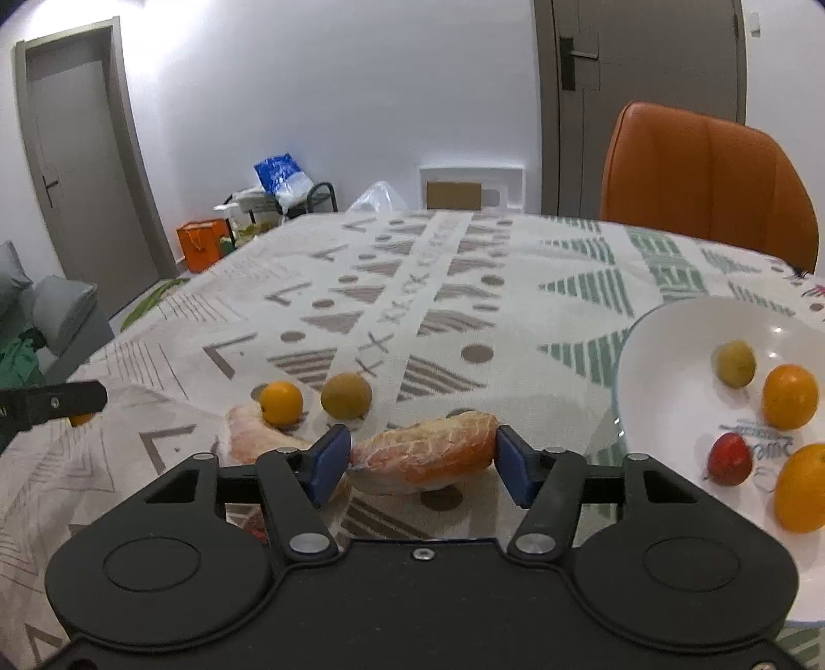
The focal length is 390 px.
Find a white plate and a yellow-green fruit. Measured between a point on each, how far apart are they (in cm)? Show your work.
White plate: at (674, 408), depth ≈ 16.8 cm
Yellow-green fruit: at (348, 394), depth ≈ 19.3 cm
Difference across the image ≈ 17.0 cm
Depth difference = 19.3 - 16.8 = 2.5 cm
Straight-line distance = sqrt(difference across the image^2 + depth difference^2) = sqrt(17.0^2 + 2.5^2) = 17.2 cm
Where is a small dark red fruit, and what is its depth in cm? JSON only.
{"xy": [728, 462], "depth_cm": 12.1}
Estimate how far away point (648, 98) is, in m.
1.069
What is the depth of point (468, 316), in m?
0.252
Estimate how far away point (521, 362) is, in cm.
21.7
